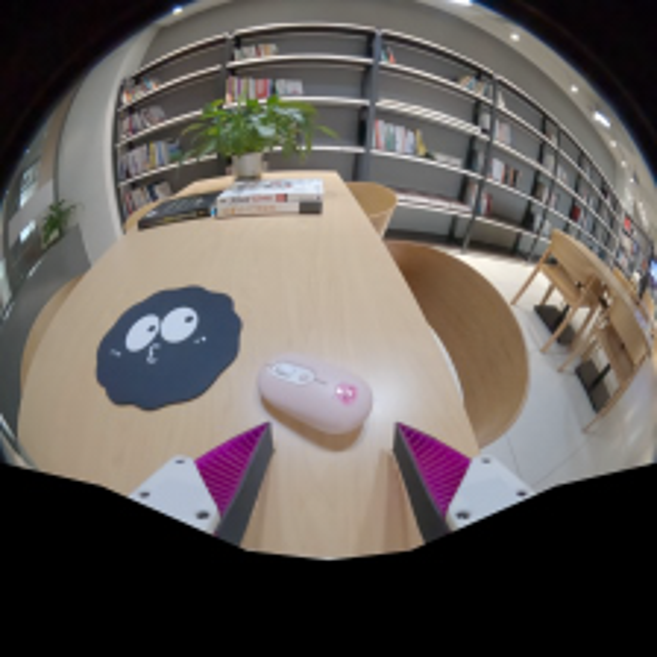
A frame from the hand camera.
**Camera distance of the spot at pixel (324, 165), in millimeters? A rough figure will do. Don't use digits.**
One thousand eight hundred seventy-eight millimetres

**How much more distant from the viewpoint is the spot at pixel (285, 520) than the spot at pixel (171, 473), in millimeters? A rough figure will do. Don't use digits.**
Sixty-eight millimetres

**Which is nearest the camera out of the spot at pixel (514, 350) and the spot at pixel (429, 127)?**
The spot at pixel (514, 350)

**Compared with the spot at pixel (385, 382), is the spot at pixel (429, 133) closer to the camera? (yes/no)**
No

